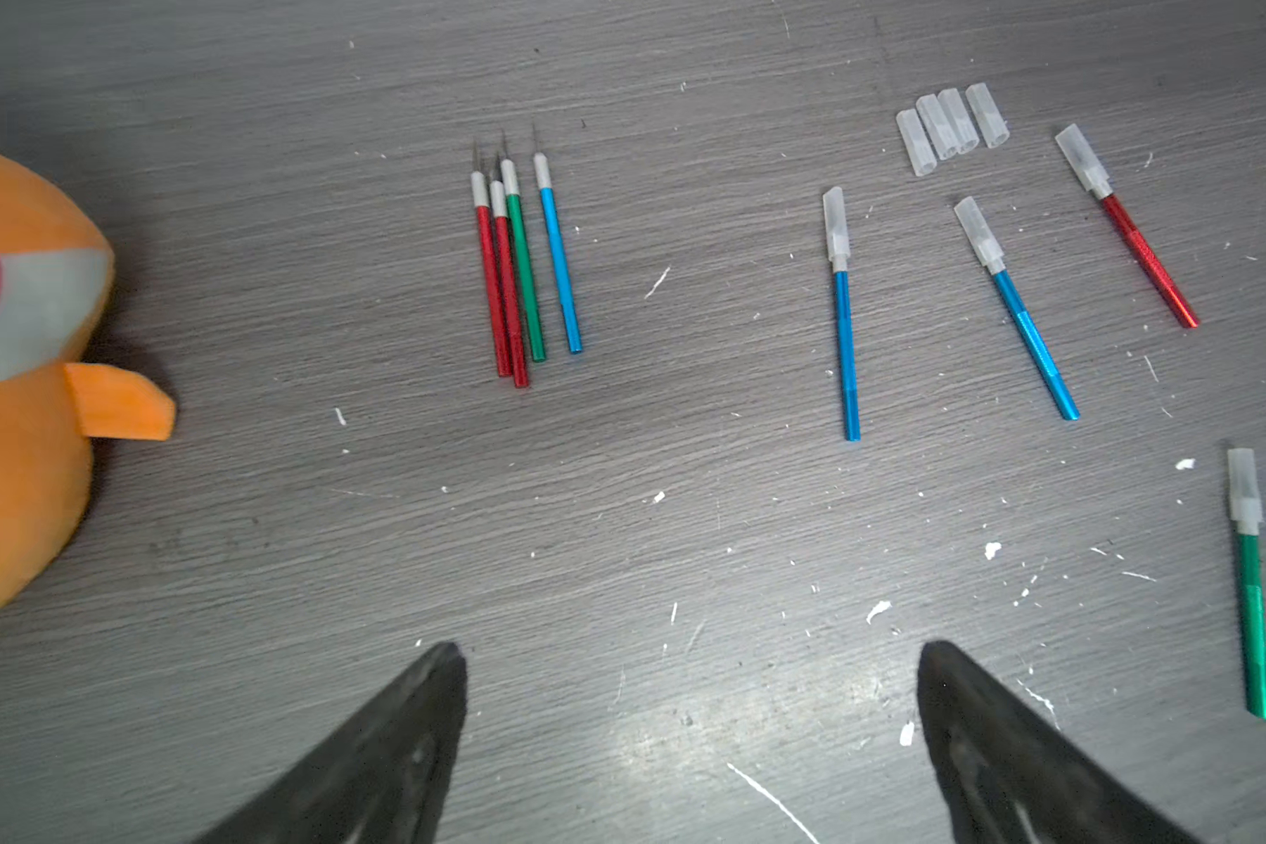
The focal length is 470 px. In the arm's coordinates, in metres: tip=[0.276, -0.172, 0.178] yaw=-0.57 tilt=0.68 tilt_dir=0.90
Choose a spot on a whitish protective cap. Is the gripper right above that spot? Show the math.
Whitish protective cap: at (1072, 138)
Where the gripper would land: (660, 574)
Error right in the image ≈ 0.262 m
Error up in the image ≈ 0.250 m
Image right, in the arm's axes = (cos(yaw), sin(yaw)) = (cos(-0.57), sin(-0.57)) = (0.842, -0.540)
Image up, in the arm's axes = (-sin(yaw), cos(yaw)) = (0.540, 0.842)
Move = error right · image right + error up · image up = 0.262 · (0.842, -0.540) + 0.250 · (0.540, 0.842) = (0.356, 0.069) m
New position = tip + move = (0.276, -0.172) + (0.356, 0.069) = (0.632, -0.103) m
Length of the move = √(0.356² + 0.069²) = 0.363 m
Lined up (within 0.02 m)? 0.363 ≥ 0.02, so no
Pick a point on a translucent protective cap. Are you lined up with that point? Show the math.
Translucent protective cap: at (968, 212)
Where the gripper would land: (660, 574)
Error right in the image ≈ 0.189 m
Error up in the image ≈ 0.200 m
Image right, in the arm's axes = (cos(yaw), sin(yaw)) = (cos(-0.57), sin(-0.57)) = (0.842, -0.540)
Image up, in the arm's axes = (-sin(yaw), cos(yaw)) = (0.540, 0.842)
Move = error right · image right + error up · image up = 0.189 · (0.842, -0.540) + 0.200 · (0.540, 0.842) = (0.267, 0.066) m
New position = tip + move = (0.276, -0.172) + (0.267, 0.066) = (0.543, -0.106) m
Length of the move = √(0.267² + 0.066²) = 0.275 m
Lined up (within 0.02 m)? 0.275 ≥ 0.02, so no
